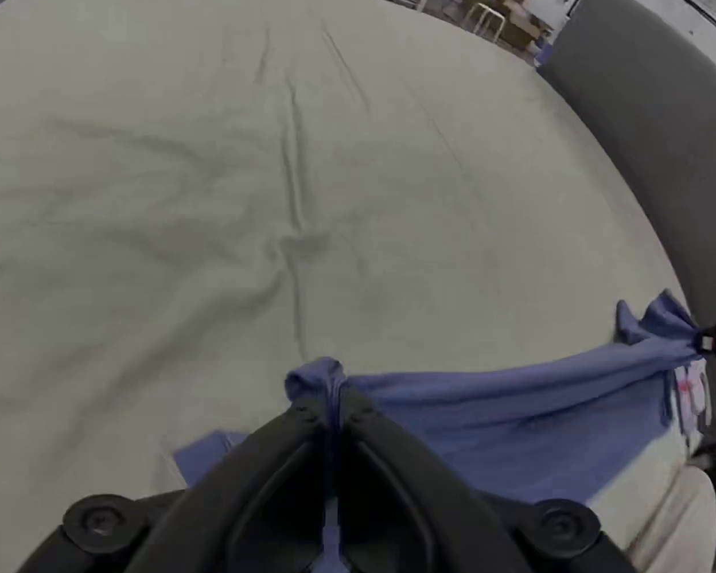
Is it the spot at column 378, row 18 or the spot at column 409, row 194 that's farther from the camera? spot at column 378, row 18
Which of the spot at column 420, row 46 or the spot at column 161, row 139 is the shorter distance from the camera? spot at column 161, row 139
Give the 3D distance separating the spot at column 323, row 309 and the spot at column 288, row 332. Report lengths in mm. Just the number. 36
How far does the camera sit from the spot at column 288, row 332 in mm? Just the number. 248
camera to the spot at column 323, row 309 distance pls
Report lengths in mm. Just the number. 267
What's the depth of the spot at column 230, row 327 in this frame in mm? Just the number. 233
